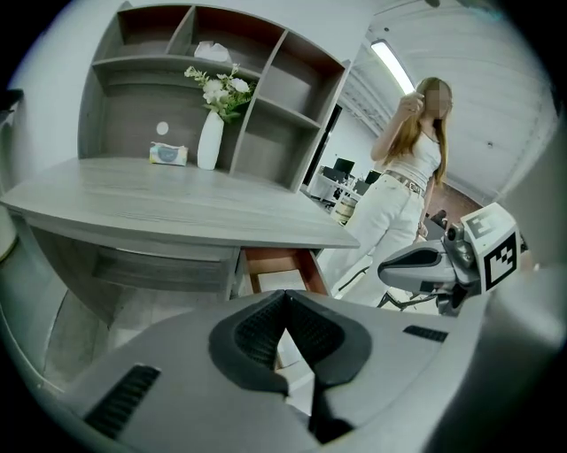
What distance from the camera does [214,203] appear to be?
0.769 ft

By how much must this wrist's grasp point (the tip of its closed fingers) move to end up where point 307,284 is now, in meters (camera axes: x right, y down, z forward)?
(0.056, 0.102, 0.230)

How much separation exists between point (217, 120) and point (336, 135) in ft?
11.660

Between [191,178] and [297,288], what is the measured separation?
1.270ft

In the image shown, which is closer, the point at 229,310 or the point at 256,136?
the point at 229,310

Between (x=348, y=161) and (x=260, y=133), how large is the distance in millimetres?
2796

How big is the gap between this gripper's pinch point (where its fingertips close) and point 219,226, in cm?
13.7

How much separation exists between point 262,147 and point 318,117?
0.812 feet

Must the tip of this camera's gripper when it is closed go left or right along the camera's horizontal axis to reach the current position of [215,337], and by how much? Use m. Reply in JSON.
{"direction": "left", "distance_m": 0.036}

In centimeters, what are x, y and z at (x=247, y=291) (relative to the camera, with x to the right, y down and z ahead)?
(-6.2, 11.0, 21.0)

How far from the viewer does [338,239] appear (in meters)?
0.296

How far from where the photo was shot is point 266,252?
0.316 meters

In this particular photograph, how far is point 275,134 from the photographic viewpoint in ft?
1.557

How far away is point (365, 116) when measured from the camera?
2.504 meters

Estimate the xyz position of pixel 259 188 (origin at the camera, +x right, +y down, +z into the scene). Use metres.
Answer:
(-0.078, -0.124, 0.409)

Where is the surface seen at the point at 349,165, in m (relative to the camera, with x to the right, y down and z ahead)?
(1.399, -1.309, 2.546)

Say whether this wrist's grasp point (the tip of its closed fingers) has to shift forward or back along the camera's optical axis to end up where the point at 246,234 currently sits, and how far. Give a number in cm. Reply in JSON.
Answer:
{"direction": "forward", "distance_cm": 8.0}

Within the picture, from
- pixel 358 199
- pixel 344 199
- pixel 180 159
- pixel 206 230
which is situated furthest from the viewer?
pixel 344 199

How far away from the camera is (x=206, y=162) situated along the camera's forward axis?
390 millimetres

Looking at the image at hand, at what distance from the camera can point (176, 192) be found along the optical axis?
0.703 ft

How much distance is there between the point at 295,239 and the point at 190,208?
0.600 feet

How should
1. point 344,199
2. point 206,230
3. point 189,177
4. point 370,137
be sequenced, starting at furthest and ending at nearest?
point 370,137, point 344,199, point 189,177, point 206,230

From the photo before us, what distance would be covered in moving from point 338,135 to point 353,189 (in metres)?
1.694

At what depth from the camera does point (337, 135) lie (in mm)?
2868

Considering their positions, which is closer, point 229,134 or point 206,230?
point 206,230

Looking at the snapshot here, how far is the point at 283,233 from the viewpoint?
0.758 ft

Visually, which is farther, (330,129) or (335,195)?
(335,195)
